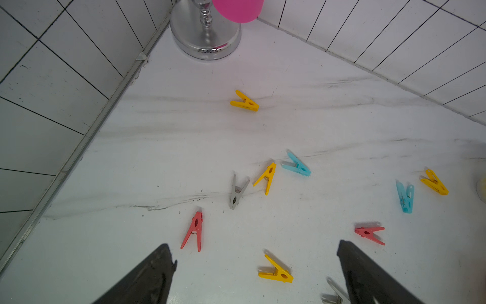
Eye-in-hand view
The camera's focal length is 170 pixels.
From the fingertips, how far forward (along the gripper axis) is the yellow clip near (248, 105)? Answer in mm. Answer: The yellow clip near (248, 105) is 280 millimeters ahead.
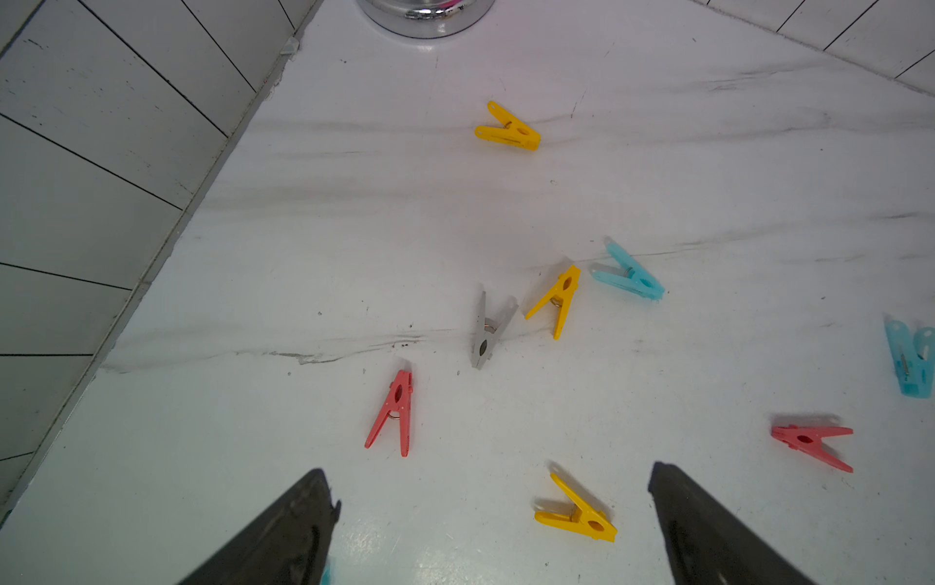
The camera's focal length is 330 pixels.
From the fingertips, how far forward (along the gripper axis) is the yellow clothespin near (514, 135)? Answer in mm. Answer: The yellow clothespin near (514, 135) is 246 millimeters ahead.
